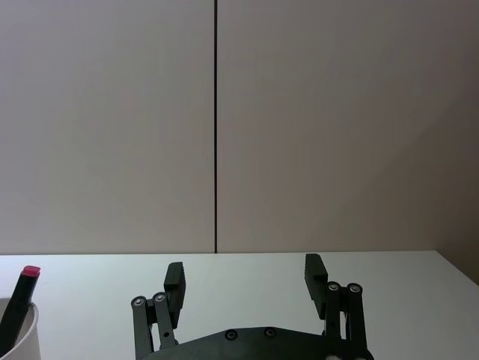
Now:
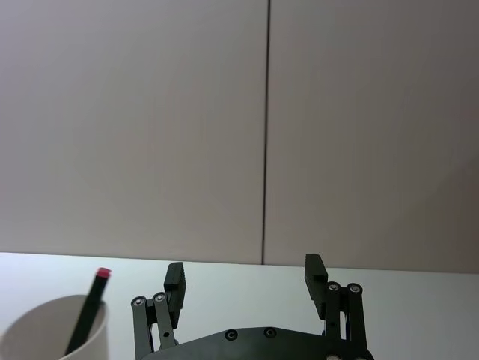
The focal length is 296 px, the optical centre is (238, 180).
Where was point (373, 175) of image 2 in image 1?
[321, 162]
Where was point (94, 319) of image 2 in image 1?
[23, 322]
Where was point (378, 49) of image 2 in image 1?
[324, 36]
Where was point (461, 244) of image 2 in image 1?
[399, 225]
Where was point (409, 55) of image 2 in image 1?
[353, 44]
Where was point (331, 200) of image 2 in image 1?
[281, 187]
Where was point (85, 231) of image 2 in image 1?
[19, 227]
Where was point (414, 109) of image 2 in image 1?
[358, 97]
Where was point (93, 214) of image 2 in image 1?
[27, 207]
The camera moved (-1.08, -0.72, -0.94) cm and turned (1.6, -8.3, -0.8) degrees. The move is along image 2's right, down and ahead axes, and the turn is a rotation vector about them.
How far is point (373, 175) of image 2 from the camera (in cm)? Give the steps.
In image 1: (321, 162)
Lens distortion: small
Corrected for the turn = (321, 162) rotated by (-1.6, 8.3, 0.8) degrees = (370, 171)
Shift in y = 171 - 175 = -4 px, too small to triangulate
Estimated depth ≈ 46.3 cm
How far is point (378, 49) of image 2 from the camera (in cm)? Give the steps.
In image 1: (324, 36)
Lens distortion: small
Corrected for the turn = (324, 36) rotated by (-1.6, 8.3, 0.8) degrees = (373, 40)
Shift in y = 40 - 49 = -9 px, too small to triangulate
Estimated depth ≈ 40.4 cm
